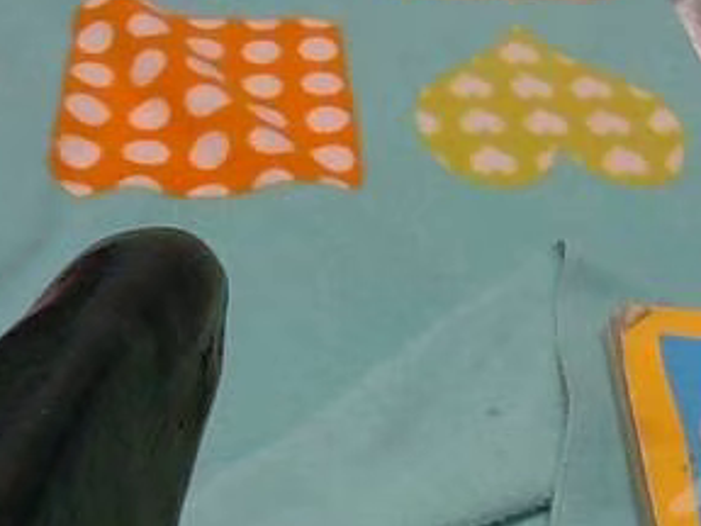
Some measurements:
The spot at <473, 524> is further than the spot at <130, 398> by how much? A rough figure will do.
Answer:
24 centimetres
The spot at <101, 32> is further than the spot at <32, 485> by how much? A rough figure will do.
Answer:
44 centimetres
The spot at <415, 454> is further than the spot at <127, 315> by how much? A rough figure will do.
Answer:
25 centimetres
What is the Euclidean distance between the spot at <127, 315> and the spot at <415, 454>? A rough figure will do.
Answer:
26 centimetres
In this photo, does the spot at <699, 376> lie less than 30 centimetres from the point the shot was taken from? (Y/N)
Answer:
N
